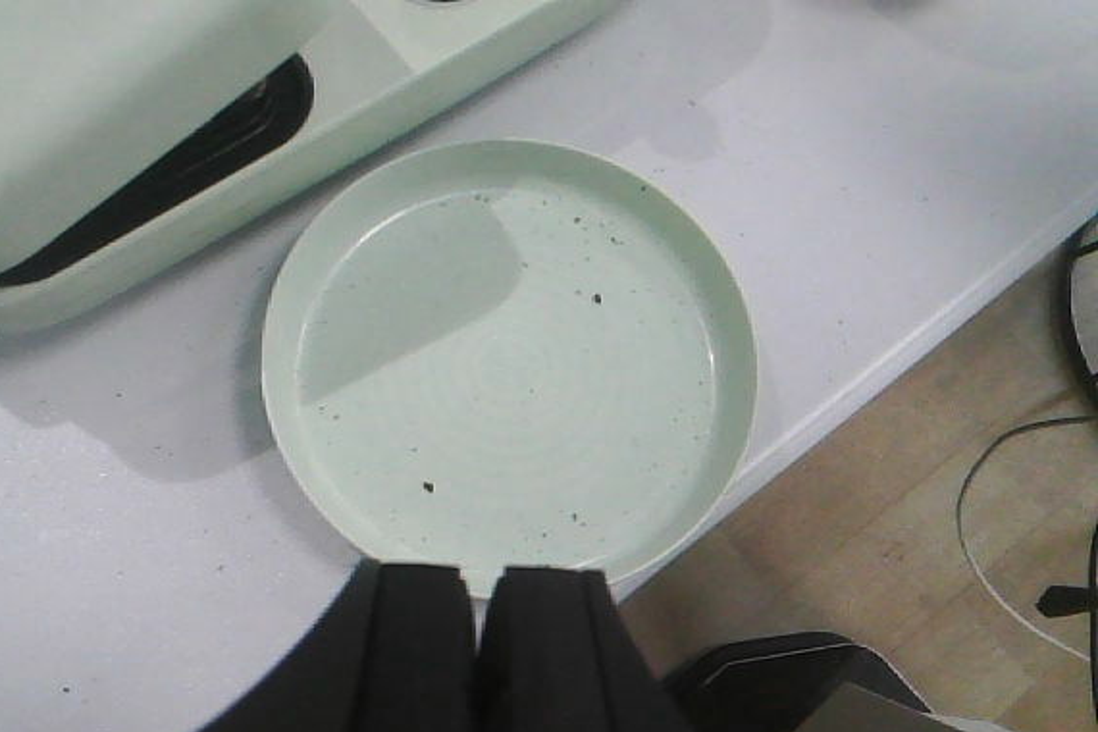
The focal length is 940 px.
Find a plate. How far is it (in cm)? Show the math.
Location: (509, 347)
Endpoints: (265, 391), (751, 341)
Size in the image = sqrt((751 - 265)^2 + (391 - 341)^2) = 489 px
Real size: about 18.3 cm
Distance from the camera = focal length * real size / size in the image = 940 * 18.3 / 489 = 35.2 cm
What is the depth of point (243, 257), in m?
0.379
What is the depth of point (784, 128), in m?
0.415
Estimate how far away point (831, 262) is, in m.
0.393
